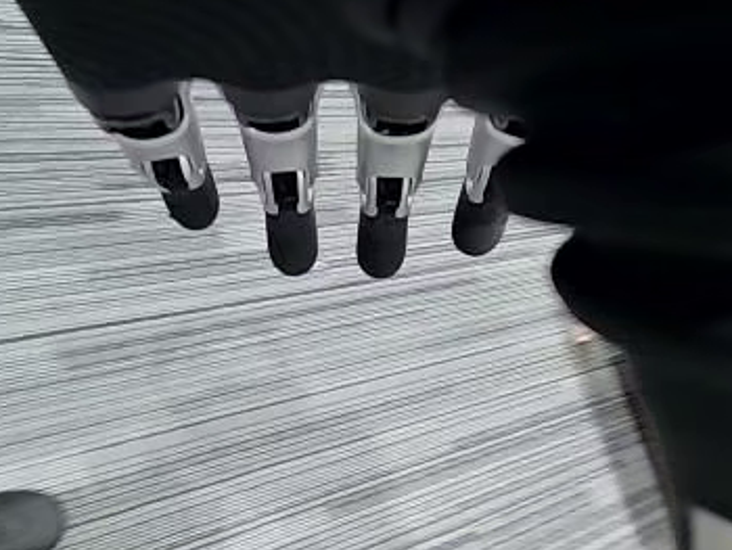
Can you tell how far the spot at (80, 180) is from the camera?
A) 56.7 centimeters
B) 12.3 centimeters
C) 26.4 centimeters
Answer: A
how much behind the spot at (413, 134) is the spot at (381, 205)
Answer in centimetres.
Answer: 2.8 centimeters
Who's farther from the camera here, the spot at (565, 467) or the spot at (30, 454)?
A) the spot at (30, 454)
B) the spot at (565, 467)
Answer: B
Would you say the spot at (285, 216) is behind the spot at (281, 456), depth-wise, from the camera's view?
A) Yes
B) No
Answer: B
